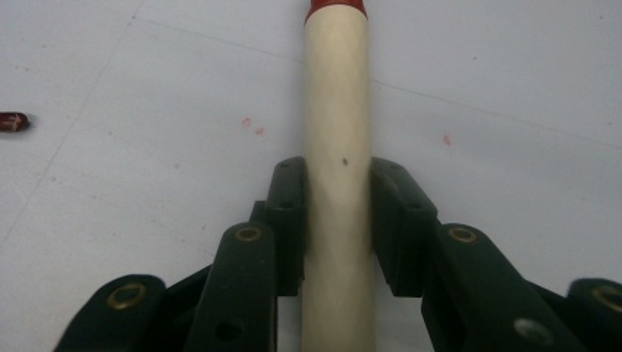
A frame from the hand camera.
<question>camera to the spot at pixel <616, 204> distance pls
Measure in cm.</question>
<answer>around 11.9 centimeters</answer>
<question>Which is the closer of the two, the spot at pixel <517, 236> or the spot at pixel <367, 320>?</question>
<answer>the spot at pixel <367, 320></answer>
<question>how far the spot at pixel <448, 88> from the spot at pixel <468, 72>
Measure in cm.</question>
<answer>around 1.3 centimeters</answer>
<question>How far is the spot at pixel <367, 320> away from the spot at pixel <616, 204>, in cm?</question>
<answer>around 11.1 centimeters</answer>
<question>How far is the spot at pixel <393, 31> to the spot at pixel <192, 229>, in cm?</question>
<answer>around 11.5 centimeters</answer>
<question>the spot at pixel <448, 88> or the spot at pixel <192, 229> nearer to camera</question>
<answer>the spot at pixel <192, 229></answer>
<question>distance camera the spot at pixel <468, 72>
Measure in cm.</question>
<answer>around 13.3 centimeters</answer>
